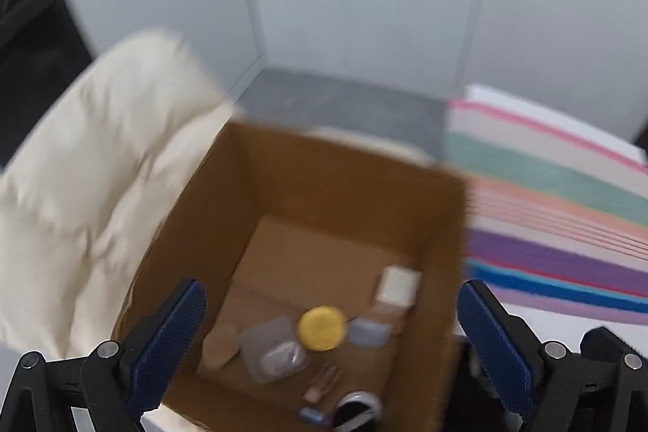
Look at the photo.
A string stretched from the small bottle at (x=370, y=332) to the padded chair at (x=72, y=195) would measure 17.5 in.
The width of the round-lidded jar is 2.4 in.
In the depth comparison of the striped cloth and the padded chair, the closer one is the padded chair.
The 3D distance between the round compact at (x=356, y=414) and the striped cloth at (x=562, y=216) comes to 18.5 in.
